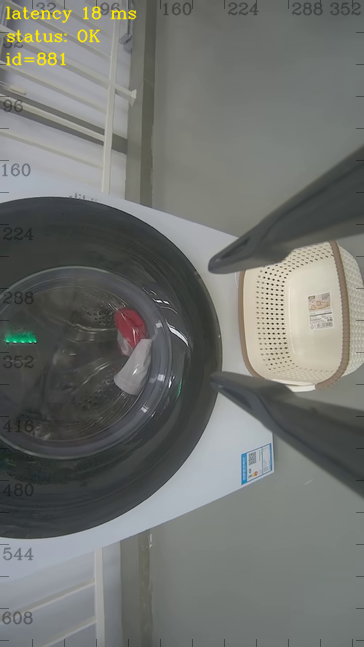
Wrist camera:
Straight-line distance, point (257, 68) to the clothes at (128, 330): 87 cm.
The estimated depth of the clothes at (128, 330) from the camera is 52 cm.
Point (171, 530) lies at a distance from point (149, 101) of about 200 cm.
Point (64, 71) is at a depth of 112 cm.
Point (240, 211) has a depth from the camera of 75 cm.
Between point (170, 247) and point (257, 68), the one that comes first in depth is point (170, 247).
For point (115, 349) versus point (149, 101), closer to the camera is point (115, 349).
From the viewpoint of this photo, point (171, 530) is 96 cm away.
